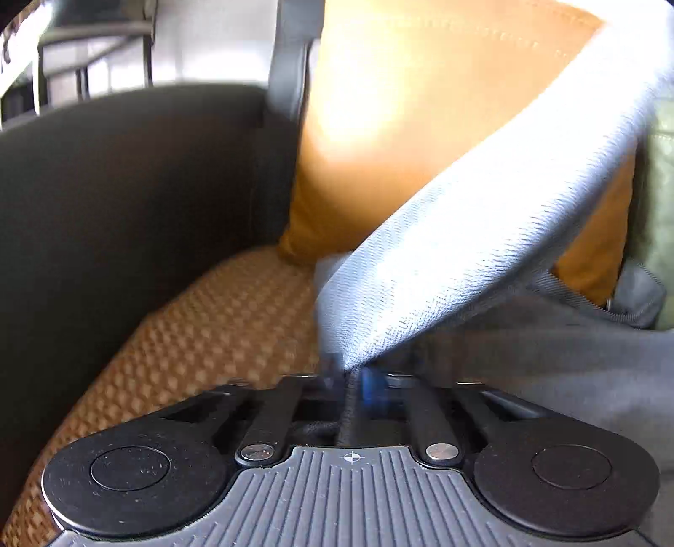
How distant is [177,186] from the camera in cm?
29.9

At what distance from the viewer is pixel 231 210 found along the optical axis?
1.284ft

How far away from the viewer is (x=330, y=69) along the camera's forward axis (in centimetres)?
28.7

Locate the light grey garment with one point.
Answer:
[464,236]

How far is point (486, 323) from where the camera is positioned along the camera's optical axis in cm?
21.4

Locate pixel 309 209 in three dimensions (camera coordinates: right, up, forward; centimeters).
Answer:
(-3.8, 7.3, 33.8)

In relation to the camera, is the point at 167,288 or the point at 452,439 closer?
the point at 452,439

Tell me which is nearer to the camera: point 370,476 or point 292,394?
point 370,476

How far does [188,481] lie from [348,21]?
379mm

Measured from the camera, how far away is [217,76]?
0.46 m

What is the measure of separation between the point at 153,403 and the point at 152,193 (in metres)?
0.20

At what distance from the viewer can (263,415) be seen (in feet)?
0.24

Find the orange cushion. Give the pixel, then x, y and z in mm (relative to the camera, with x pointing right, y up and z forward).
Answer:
(400, 126), at (53, 140, 271)

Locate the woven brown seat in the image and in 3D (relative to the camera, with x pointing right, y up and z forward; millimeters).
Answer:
(202, 337), at (-131, -57, 268)

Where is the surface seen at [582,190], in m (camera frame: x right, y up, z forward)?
(0.071, 0.026, 0.072)

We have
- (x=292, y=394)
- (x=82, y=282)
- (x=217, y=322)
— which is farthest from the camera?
(x=217, y=322)

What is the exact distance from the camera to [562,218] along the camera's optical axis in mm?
77

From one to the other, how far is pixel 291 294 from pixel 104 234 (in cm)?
20.2

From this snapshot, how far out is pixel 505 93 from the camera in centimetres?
22.4

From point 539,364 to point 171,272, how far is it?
348 millimetres
